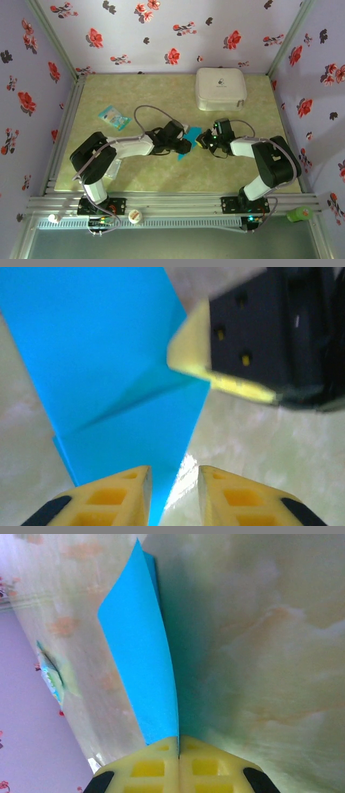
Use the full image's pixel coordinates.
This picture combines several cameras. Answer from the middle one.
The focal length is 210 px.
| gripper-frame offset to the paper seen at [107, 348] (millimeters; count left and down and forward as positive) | [42, -34, 59] |
